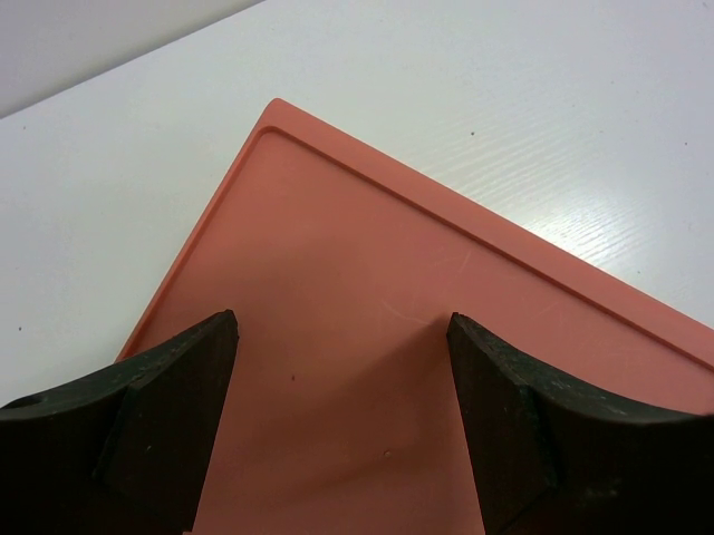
Q1. For this image, determine the depth of the point at [308, 508].
A1. about 152 mm

Q2. For this image, determine the depth of the orange box at [335, 223].
A2. about 156 mm

Q3. For this image, determine the depth of the point at [81, 167].
A3. about 303 mm

Q4. For this image, determine the depth of the point at [350, 514].
A4. about 152 mm

Q5. For this image, determine the depth of the point at [163, 454].
A5. about 95 mm

Q6. For this image, determine the depth of the point at [147, 224].
A6. about 299 mm

Q7. Range to the point at [459, 205]?
A7. about 155 mm

Q8. What's the distance from my viewpoint to the point at [131, 494]?
A8. about 82 mm

